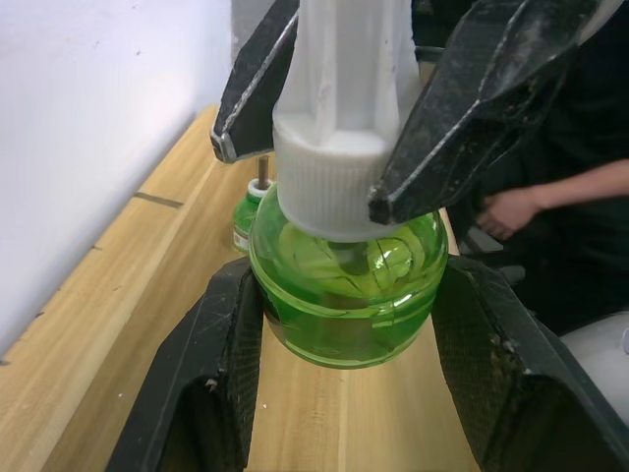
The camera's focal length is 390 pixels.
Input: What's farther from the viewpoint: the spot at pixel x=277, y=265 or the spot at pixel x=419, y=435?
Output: the spot at pixel x=419, y=435
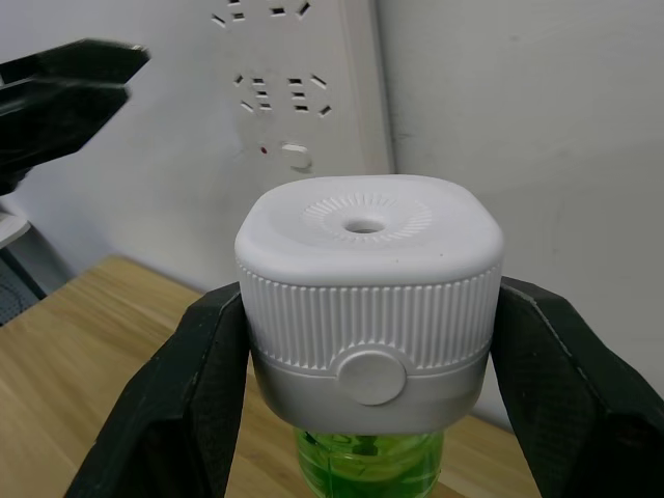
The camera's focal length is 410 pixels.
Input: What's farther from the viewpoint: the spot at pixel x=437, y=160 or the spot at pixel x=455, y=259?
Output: the spot at pixel x=437, y=160
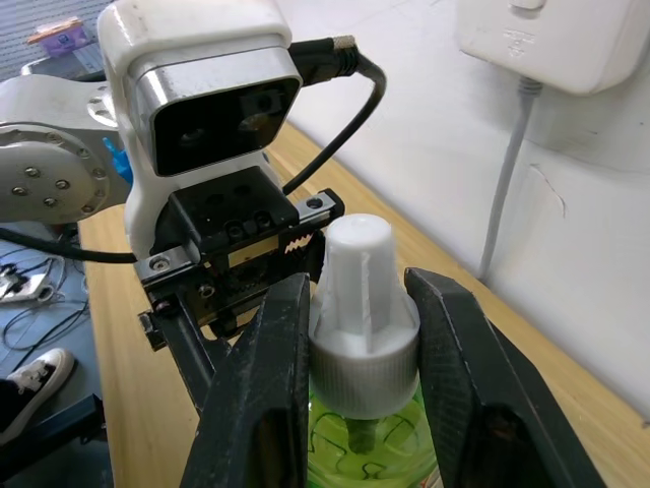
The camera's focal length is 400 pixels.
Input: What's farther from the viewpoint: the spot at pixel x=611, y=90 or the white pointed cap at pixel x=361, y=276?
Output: the spot at pixel x=611, y=90
